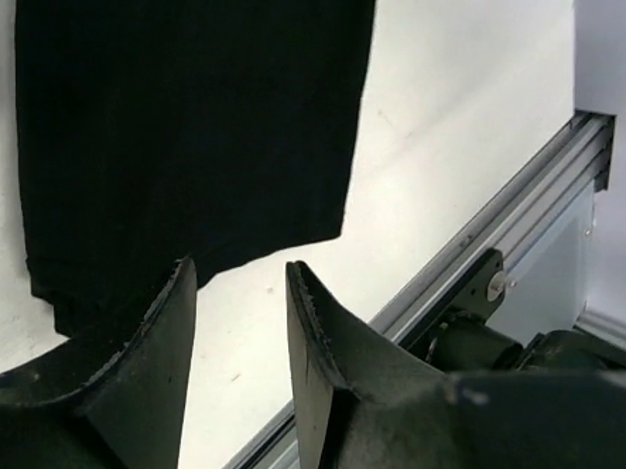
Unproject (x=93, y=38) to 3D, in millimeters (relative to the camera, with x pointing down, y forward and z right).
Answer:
(-76, 204, -85)

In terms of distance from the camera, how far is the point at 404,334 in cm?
45.8

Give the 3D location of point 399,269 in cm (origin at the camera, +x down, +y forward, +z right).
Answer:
(2.5, 42.5, 6.4)

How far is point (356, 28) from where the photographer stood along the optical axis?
0.988 feet

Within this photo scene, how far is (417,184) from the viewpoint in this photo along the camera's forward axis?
1.332ft

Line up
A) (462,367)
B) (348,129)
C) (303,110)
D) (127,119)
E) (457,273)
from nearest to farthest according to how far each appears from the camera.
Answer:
(127,119) → (303,110) → (348,129) → (462,367) → (457,273)

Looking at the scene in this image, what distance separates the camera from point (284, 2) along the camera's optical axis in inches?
10.35

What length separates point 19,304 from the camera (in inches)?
8.94

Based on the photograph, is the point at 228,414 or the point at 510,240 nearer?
the point at 228,414

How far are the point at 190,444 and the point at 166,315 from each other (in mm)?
257

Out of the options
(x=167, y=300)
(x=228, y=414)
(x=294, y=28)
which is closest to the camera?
(x=167, y=300)

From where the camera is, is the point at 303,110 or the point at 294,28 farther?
the point at 303,110

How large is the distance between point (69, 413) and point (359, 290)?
35.3 cm

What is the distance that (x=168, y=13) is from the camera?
0.222m

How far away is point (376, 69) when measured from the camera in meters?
0.335

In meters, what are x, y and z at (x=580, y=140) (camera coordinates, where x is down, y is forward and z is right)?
(-0.097, 0.588, 0.272)

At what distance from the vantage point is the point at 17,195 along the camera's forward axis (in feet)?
0.695

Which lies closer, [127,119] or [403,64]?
[127,119]

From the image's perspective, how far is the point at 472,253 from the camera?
501 millimetres

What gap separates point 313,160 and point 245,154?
0.164ft

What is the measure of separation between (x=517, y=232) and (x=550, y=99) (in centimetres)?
12.7

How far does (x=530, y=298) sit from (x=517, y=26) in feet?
1.027

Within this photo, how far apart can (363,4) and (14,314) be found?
23.3cm
